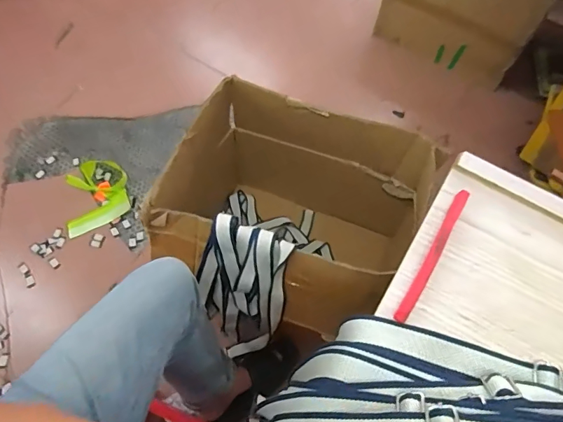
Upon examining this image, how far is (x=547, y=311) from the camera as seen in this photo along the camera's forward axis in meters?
0.480

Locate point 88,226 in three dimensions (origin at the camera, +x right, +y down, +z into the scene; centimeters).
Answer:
(-58.6, 4.7, 131.2)

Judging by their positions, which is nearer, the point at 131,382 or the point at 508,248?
the point at 508,248

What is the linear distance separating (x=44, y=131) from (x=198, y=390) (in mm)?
1048

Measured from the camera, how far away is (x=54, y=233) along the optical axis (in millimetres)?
1296

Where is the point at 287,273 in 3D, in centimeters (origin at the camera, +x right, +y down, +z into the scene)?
(1.2, 12.2, 82.7)

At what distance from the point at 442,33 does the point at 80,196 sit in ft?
4.569

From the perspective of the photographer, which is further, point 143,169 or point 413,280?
point 143,169

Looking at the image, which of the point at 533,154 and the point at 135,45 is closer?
the point at 533,154

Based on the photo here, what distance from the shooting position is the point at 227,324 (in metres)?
0.999

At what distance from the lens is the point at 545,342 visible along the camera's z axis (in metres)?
0.459

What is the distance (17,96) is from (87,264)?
0.930m

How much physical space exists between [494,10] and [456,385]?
142.3cm

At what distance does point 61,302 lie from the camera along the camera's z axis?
1216 millimetres

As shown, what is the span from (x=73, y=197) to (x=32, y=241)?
0.561ft

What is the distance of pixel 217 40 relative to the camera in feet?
6.124

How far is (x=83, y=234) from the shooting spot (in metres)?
1.298

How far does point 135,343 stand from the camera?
0.622 meters

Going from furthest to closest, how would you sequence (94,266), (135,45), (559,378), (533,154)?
(135,45) > (94,266) > (533,154) > (559,378)

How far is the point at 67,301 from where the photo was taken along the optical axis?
121.9 cm

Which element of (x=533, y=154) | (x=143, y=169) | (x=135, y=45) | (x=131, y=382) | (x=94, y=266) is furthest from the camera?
(x=135, y=45)

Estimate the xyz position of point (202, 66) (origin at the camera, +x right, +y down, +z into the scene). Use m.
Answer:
(-0.343, -0.628, 1.870)

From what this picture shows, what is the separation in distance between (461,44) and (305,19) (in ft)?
2.223
